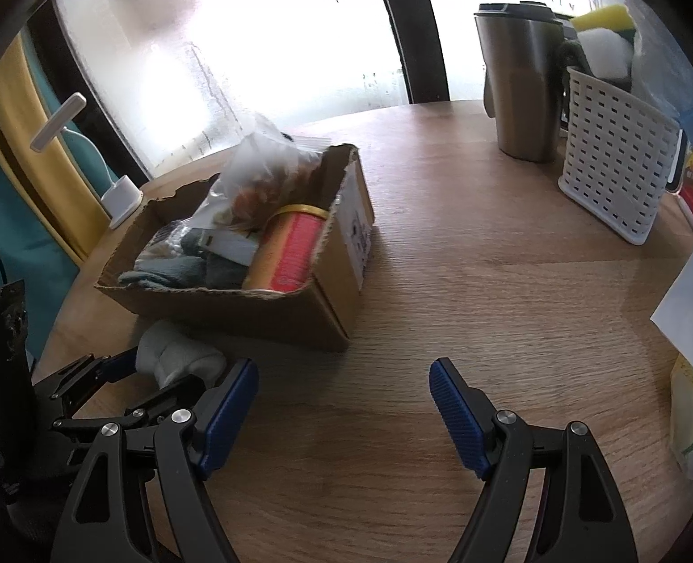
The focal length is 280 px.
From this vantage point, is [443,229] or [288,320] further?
[443,229]

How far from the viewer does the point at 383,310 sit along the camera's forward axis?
17.4 centimetres

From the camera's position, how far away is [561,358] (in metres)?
0.118

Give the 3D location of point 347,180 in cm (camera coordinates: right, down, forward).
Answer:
(0.1, -5.8, 15.1)

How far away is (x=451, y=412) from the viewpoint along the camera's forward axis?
0.086m

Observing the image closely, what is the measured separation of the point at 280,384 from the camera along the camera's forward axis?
161 mm

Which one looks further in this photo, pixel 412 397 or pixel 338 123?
pixel 338 123

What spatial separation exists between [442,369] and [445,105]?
16.63 inches

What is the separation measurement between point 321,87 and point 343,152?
385 millimetres

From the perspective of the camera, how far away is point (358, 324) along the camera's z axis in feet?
0.566

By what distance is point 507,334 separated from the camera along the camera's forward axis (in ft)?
0.455

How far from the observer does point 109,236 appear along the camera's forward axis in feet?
1.482

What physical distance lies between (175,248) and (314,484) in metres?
0.211

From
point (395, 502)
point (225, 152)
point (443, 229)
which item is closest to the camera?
point (395, 502)

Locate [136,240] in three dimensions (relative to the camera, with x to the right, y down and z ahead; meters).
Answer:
(-0.239, -0.049, 0.245)

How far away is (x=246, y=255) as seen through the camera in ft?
0.614

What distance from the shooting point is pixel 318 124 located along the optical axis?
0.418 metres

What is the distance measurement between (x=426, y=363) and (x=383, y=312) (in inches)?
1.71

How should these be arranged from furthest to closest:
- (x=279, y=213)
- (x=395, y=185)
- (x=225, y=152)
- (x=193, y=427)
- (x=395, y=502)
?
(x=225, y=152), (x=395, y=185), (x=279, y=213), (x=395, y=502), (x=193, y=427)

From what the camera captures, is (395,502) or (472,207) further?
(472,207)

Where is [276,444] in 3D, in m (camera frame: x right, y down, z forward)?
(-0.041, 0.096, 0.138)

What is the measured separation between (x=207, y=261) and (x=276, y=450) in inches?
5.63

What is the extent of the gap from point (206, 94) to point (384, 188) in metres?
0.506
